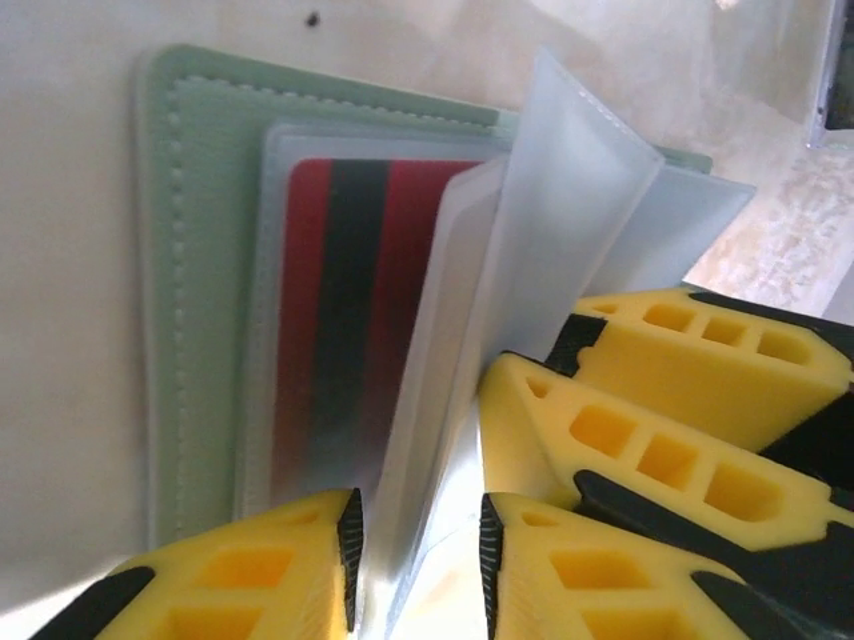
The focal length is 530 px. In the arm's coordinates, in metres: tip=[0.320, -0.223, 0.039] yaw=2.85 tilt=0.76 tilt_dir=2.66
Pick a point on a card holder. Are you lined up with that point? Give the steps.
Card holder: at (199, 266)
Spot straight below the gripper: (356, 455)
Offset right in the picture ~ -0.020 m
Offset up in the picture ~ 0.049 m
Picture right, in the arm's axes = (cos(yaw), sin(yaw)) = (cos(2.85), sin(2.85)) = (-0.958, 0.287)
Picture up, in the arm's axes = (-sin(yaw), cos(yaw)) = (-0.287, -0.958)
Move = offset right * picture right + offset up * picture up = -0.020 * (-0.958, 0.287) + 0.049 * (-0.287, -0.958) = (0.005, -0.053) m
Target = tip + move = (0.320, -0.223) + (0.005, -0.053) = (0.325, -0.276) m
Length of the move = sqrt(0.005**2 + (-0.053)**2) = 0.053 m
Lined up (within 0.02 m)? 0.053 >= 0.02, so no
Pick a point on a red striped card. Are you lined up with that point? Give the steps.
Red striped card: at (347, 334)
Spot straight below the gripper: (356, 455)
Offset right in the picture ~ 0.001 m
Offset up in the picture ~ 0.029 m
Picture right, in the arm's axes = (cos(yaw), sin(yaw)) = (cos(2.85), sin(2.85)) = (-0.958, 0.287)
Picture up, in the arm's axes = (-sin(yaw), cos(yaw)) = (-0.287, -0.958)
Move = offset right * picture right + offset up * picture up = 0.001 * (-0.958, 0.287) + 0.029 * (-0.287, -0.958) = (-0.009, -0.027) m
Target = tip + move = (0.320, -0.223) + (-0.009, -0.027) = (0.311, -0.250) m
Length of the move = sqrt((-0.009)**2 + (-0.027)**2) = 0.028 m
Lined up (within 0.02 m)? 0.028 >= 0.02, so no
